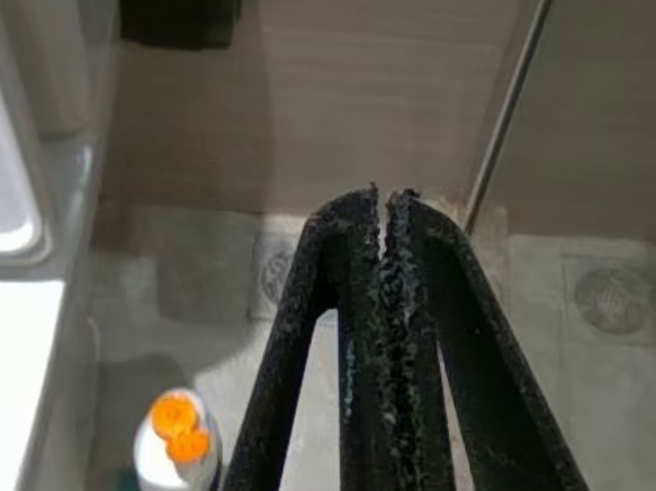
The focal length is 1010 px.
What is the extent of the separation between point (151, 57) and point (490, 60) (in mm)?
292

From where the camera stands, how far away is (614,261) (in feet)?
3.532

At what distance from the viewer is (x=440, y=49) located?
0.847m

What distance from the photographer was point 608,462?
3.133 ft

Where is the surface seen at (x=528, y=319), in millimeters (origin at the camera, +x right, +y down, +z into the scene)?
(201, 75, 1033)

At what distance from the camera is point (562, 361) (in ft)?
3.307

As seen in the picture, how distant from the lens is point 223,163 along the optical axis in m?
1.002

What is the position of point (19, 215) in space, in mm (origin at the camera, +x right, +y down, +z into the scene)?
(-156, -16, 498)

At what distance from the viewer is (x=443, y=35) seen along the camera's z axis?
0.836 metres

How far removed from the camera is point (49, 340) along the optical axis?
537mm

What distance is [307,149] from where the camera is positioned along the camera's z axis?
0.974 m

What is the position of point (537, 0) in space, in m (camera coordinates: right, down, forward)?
(0.156, -0.185, 0.768)

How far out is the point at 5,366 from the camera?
527 millimetres
